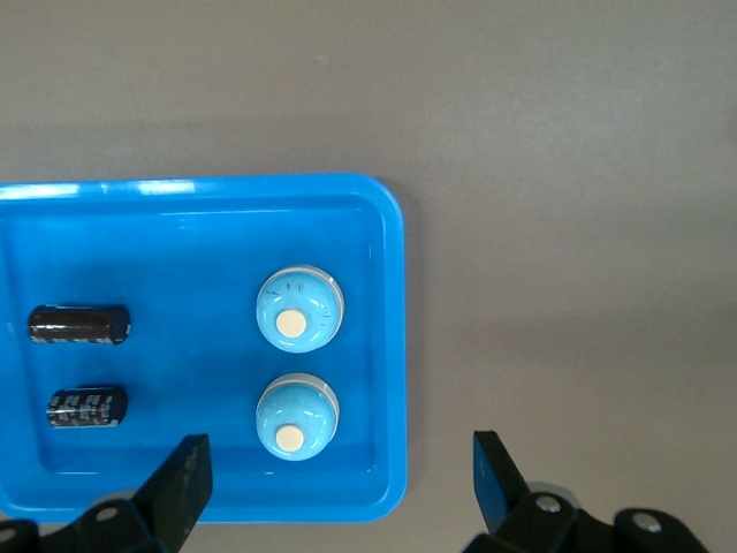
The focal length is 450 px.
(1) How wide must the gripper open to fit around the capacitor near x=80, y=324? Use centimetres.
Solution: 2.6 centimetres
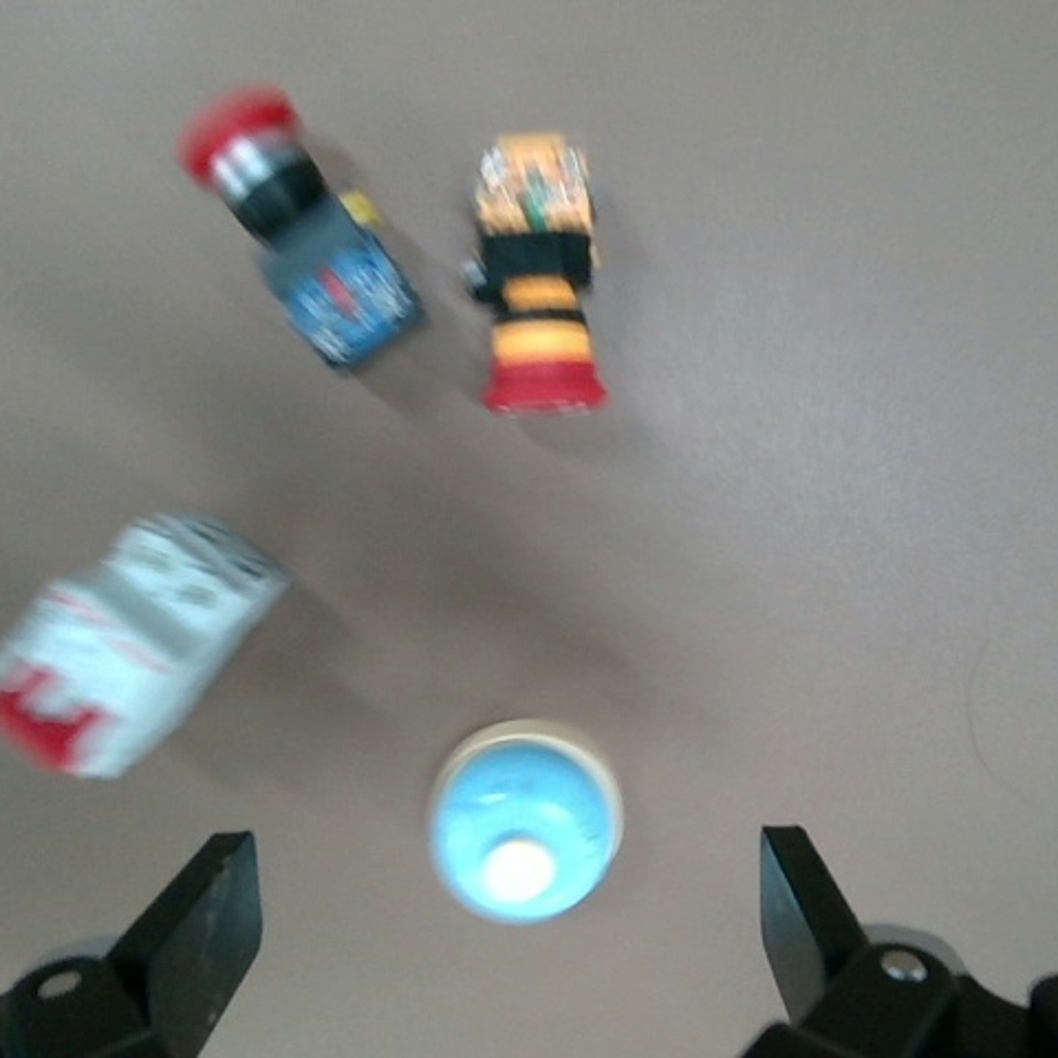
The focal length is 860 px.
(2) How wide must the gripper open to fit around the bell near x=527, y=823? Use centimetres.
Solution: 6.3 centimetres
